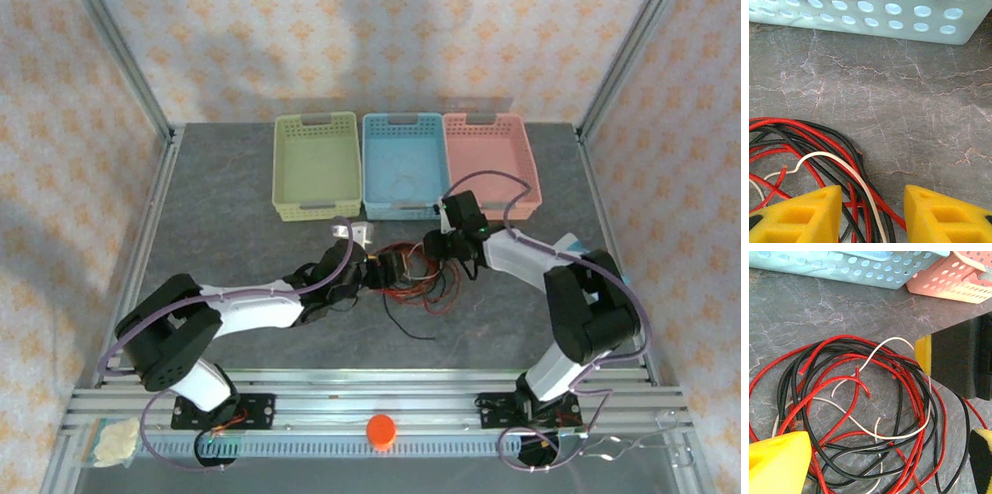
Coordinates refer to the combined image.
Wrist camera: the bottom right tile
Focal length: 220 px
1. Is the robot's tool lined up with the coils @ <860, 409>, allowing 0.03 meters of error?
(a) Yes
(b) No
(b) No
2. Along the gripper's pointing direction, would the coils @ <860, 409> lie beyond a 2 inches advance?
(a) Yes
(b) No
(a) Yes
